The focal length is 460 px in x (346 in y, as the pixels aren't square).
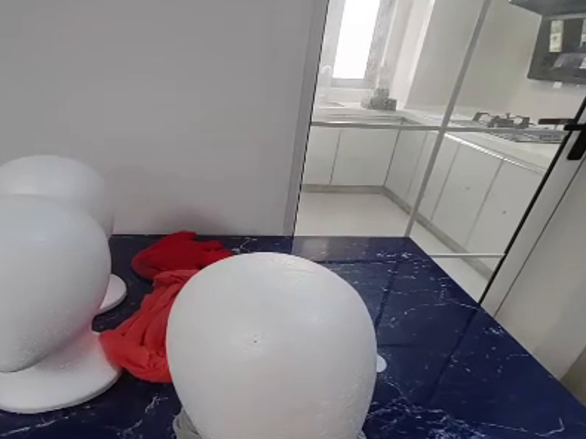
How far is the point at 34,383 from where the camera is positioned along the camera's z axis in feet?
1.54

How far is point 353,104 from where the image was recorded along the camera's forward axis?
3.47 meters

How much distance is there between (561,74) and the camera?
337.9cm

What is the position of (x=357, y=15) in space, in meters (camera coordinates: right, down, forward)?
(0.415, -1.795, 3.408)

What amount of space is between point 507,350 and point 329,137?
2760 millimetres

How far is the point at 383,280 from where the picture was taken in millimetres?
808

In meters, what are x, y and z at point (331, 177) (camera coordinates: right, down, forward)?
(0.263, -0.379, 3.397)

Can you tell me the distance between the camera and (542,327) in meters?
1.46

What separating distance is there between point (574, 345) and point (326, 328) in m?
1.45

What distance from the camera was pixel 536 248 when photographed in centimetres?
144.4

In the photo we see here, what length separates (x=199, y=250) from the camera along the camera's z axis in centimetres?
84.6

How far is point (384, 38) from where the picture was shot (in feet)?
10.97

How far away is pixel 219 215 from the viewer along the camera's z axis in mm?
929

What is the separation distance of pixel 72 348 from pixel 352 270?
0.52m

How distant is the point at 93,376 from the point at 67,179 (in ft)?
1.02

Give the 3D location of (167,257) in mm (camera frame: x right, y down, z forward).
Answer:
(-225, 91, 800)
